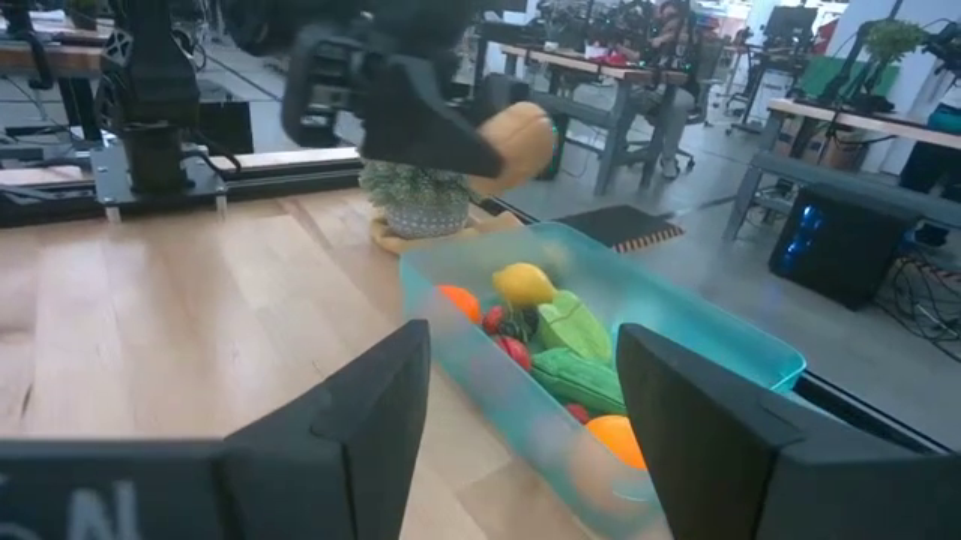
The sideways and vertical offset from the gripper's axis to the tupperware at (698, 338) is 17.0 centimeters right and 13.9 centimeters down.
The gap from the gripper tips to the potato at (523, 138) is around 17.7 centimeters.
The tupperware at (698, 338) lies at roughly 39.8 centimeters from the camera.
